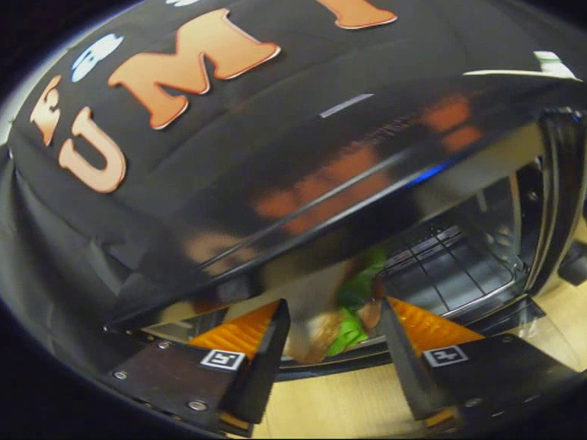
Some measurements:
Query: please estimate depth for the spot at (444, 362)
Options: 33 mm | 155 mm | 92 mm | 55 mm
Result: 55 mm
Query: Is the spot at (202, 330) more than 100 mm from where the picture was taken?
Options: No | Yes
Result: Yes
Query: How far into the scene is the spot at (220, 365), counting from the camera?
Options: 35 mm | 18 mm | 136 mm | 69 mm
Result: 69 mm
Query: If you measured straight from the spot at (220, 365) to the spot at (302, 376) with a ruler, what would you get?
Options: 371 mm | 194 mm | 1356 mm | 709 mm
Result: 194 mm
